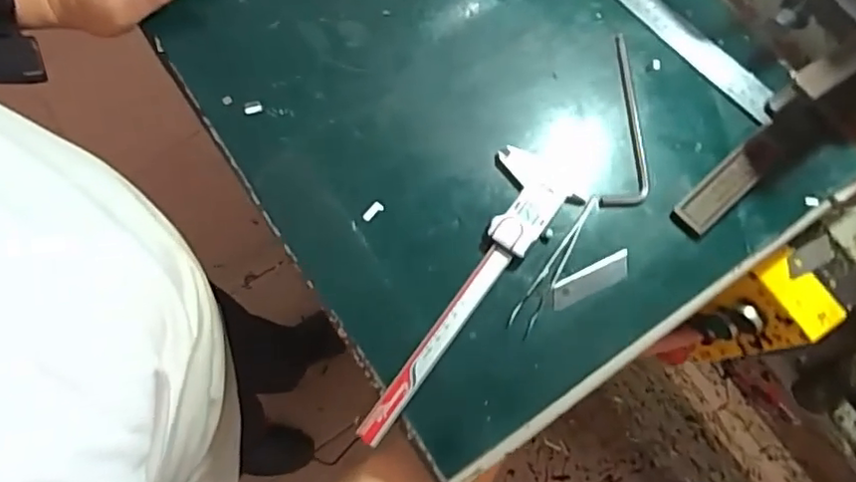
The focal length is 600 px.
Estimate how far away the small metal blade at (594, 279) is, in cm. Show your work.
Edge pixels: (553, 299), (627, 262)
Physical span parallel to the image plane ≈ 5.9 cm
Span in the image = √((627 - 553)² + (299 - 262)²) = 83 px
Distance from the camera = focal length · physical span / span in the image = 600 · 5.9 / 83 = 42.7 cm
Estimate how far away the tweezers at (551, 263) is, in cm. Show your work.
Edge pixels: (597, 196), (523, 335)
Physical span parallel to the image plane ≈ 11.3 cm
Span in the image = √((597 - 523)² + (335 - 196)²) = 157 px
Distance from the camera = focal length · physical span / span in the image = 600 · 11.3 / 157 = 43.2 cm
